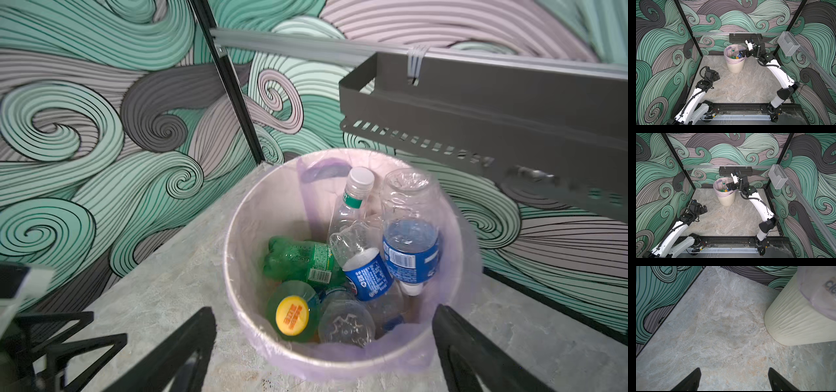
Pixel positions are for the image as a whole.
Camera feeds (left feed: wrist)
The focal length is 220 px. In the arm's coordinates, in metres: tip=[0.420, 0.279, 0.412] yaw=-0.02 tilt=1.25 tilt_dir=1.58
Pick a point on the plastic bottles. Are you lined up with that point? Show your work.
Plastic bottles: pixel (410, 245)
Going straight down, the gripper lands at: (332, 366)
Error right in the picture ≈ 0.095 m
Error up in the picture ≈ 0.112 m
Picture right, in the arm's axes = (cos(yaw), sin(yaw)) = (cos(-0.02), sin(-0.02)) = (1.000, -0.020)
Picture up, in the arm's axes = (-sin(yaw), cos(yaw)) = (0.020, 1.000)
Move = error right × picture right + error up × picture up = 0.095 × (1.000, -0.020) + 0.112 × (0.020, 1.000) = (0.097, 0.110) m
Goal = tip + move = (0.420, 0.279) + (0.097, 0.110) = (0.517, 0.389) m
Length of the move = √(0.097² + 0.110²) = 0.147 m
Lined up (within 0.02 m)? 0.147 ≥ 0.02, so no
